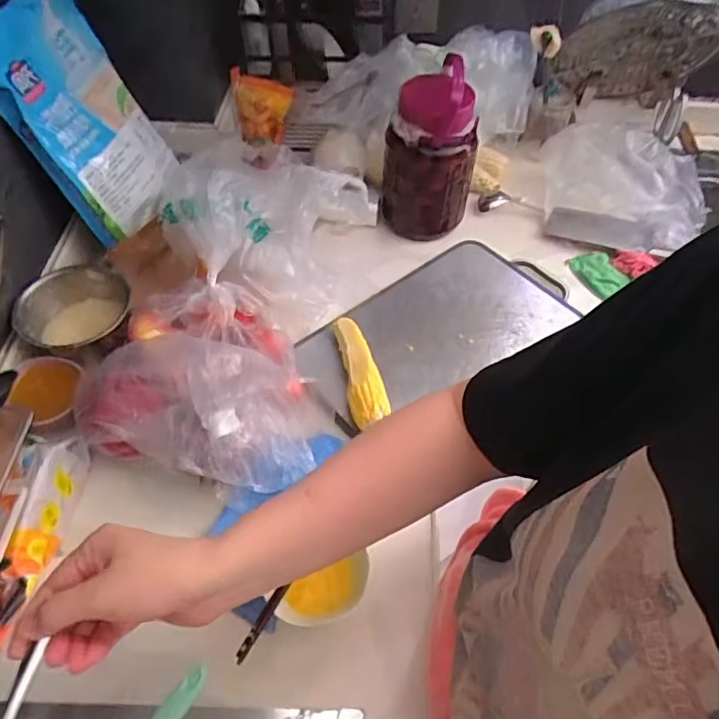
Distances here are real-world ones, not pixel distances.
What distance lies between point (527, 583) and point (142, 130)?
3.003ft

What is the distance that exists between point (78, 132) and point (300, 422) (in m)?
0.54

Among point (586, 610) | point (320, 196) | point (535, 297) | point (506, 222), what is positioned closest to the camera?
point (586, 610)

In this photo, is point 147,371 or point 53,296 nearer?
point 147,371

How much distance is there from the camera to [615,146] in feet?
3.12

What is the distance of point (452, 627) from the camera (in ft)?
1.46

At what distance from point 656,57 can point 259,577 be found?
3.430 feet

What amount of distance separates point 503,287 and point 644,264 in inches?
8.99

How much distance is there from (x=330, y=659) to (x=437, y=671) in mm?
307

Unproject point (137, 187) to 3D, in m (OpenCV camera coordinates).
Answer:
(-0.346, -0.263, 0.884)

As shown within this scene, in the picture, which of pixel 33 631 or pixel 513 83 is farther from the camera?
pixel 513 83

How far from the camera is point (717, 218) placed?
3.661 ft

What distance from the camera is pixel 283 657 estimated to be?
0.69 meters

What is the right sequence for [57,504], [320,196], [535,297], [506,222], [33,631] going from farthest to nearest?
1. [506,222]
2. [535,297]
3. [320,196]
4. [57,504]
5. [33,631]

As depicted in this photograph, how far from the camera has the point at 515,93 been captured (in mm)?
1050

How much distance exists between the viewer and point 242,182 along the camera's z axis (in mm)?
769

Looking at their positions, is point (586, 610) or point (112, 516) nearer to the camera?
point (586, 610)

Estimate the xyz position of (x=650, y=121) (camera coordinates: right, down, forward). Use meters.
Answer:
(0.557, -0.448, 1.096)

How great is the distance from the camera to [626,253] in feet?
3.03

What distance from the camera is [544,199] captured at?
1016mm

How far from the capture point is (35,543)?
618 mm

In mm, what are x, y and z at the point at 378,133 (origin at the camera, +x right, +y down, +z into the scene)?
(33, -393, 1011)

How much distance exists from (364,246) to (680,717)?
2.825ft
